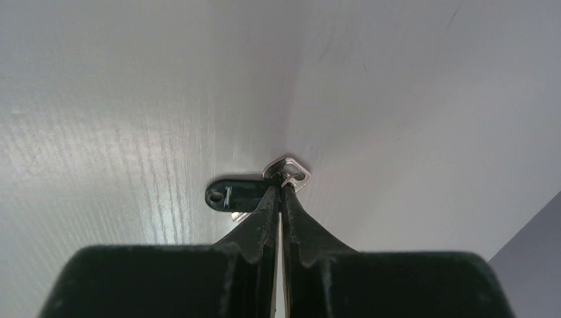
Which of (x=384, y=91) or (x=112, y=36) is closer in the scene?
(x=112, y=36)

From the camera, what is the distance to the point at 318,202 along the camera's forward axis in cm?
17.8

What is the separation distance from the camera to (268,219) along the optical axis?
0.10m

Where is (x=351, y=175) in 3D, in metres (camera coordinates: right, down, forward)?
(0.041, 0.010, 0.170)

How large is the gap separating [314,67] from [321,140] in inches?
1.56

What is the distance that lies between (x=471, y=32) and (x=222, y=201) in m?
0.15

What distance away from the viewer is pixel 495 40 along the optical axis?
134mm

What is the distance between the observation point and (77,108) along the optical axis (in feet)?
0.36

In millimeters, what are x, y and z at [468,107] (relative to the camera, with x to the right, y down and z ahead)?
(103, -29, 157)

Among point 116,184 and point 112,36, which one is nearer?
point 112,36

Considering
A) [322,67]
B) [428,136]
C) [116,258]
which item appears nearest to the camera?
[116,258]

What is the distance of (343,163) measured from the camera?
0.16 m

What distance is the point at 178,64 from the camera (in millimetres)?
110

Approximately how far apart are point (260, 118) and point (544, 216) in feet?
1.06

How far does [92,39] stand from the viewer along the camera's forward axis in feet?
0.32

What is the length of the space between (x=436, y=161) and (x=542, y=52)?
75 millimetres

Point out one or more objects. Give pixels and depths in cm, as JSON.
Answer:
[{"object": "tiny black-headed key", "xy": [231, 195], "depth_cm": 15.2}]

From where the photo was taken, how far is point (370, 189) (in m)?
0.18
